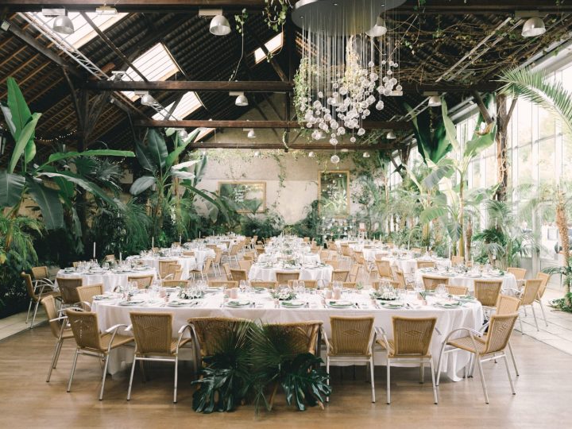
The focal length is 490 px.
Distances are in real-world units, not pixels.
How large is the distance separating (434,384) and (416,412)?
32 cm

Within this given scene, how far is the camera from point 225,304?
461cm

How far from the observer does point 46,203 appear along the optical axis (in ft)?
19.4

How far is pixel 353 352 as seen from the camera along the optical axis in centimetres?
408

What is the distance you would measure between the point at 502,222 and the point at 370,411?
6.41m

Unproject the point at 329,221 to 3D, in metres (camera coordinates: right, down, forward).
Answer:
(1.83, 0.29, 20.57)

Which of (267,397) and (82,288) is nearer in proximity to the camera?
(267,397)

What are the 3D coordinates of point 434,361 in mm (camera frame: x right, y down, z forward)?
(1386, 1379, 4565)

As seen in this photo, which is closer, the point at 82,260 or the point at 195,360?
the point at 195,360

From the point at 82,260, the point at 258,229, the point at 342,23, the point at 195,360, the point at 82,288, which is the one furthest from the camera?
the point at 258,229

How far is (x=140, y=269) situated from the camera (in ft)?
24.8

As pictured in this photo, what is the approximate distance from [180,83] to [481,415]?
8845 mm

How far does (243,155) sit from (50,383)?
16.7 meters

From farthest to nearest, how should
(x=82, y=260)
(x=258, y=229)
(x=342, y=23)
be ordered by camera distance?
(x=258, y=229) → (x=82, y=260) → (x=342, y=23)

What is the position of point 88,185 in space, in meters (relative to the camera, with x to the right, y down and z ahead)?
(-2.67, -0.39, 6.57)

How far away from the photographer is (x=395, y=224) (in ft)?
59.2

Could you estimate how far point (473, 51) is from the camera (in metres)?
8.43

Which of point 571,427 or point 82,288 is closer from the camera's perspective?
point 571,427

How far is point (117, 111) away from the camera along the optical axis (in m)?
13.4

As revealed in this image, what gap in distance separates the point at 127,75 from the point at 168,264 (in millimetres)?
5245

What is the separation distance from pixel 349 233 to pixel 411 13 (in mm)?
13985

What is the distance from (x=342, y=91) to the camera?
6062 mm

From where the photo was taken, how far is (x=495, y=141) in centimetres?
1011
